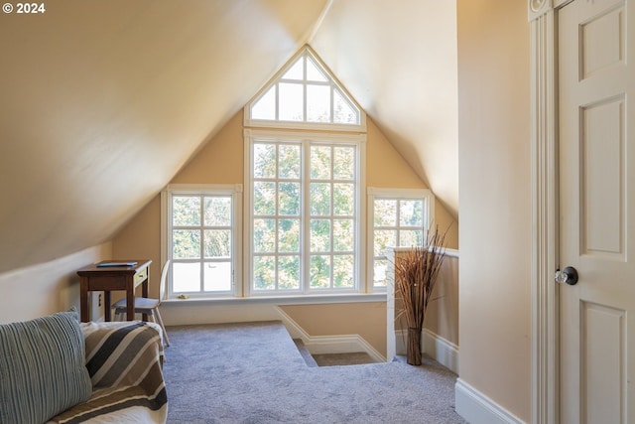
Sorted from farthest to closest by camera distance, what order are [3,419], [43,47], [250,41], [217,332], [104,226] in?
[217,332]
[104,226]
[250,41]
[3,419]
[43,47]

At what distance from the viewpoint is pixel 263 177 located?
14.8ft

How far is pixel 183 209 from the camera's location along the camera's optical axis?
4352 mm

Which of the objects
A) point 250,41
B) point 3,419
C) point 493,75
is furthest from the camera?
point 250,41

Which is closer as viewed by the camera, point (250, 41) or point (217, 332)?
point (250, 41)

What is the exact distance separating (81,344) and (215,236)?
106 inches

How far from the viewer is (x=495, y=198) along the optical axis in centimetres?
205

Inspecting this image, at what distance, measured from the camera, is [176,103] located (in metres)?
2.36

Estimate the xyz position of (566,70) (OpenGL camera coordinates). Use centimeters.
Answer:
(105, 60, -163)

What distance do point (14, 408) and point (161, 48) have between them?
1.47 m

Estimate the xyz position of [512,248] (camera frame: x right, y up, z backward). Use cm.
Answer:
(97, -18, -193)

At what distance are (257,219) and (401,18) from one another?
8.41 ft

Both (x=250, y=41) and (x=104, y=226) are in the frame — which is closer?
(x=250, y=41)

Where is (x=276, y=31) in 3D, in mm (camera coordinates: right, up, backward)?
(-326, 1429, -3064)

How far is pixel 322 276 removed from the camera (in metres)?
4.65

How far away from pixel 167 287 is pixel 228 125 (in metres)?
1.92

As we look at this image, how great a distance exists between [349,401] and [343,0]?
316cm

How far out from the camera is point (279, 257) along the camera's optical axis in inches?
179

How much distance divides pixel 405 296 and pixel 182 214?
263 cm

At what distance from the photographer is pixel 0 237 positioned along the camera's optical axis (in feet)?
5.95

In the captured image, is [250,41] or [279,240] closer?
[250,41]

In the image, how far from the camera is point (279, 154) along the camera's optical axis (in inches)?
179

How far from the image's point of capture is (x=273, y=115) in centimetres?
451
